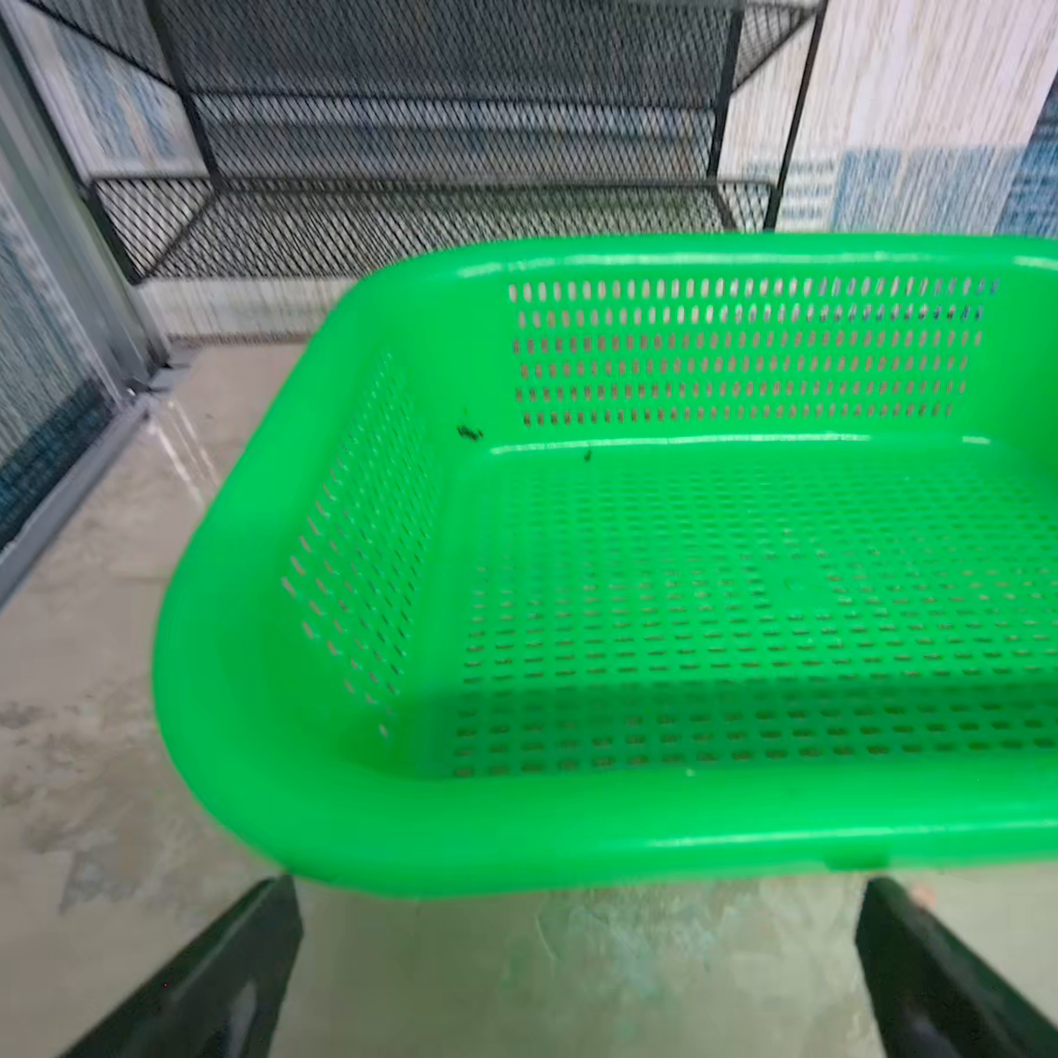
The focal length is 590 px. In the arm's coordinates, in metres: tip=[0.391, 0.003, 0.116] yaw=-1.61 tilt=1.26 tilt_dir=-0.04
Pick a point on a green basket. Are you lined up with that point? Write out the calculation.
Green basket: pixel (591, 825)
Spot straight below the gripper: (573, 863)
Offset right in the image ≈ 0.004 m
Offset up in the image ≈ 0.005 m
Image right, in the arm's axes = (cos(yaw), sin(yaw)) = (cos(-1.61), sin(-1.61)) = (-0.039, -0.999)
Image up, in the arm's axes = (-sin(yaw), cos(yaw)) = (0.999, -0.039)
Move = offset right × image right + offset up × image up = 0.004 × (-0.039, -0.999) + 0.005 × (0.999, -0.039) = (0.005, -0.004) m
New position = tip + move = (0.391, 0.003) + (0.005, -0.004) = (0.396, -0.001) m
Length of the move = √(0.005² + (-0.004)²) = 0.006 m
Lined up (within 0.02 m)? 0.006 < 0.02, so yes
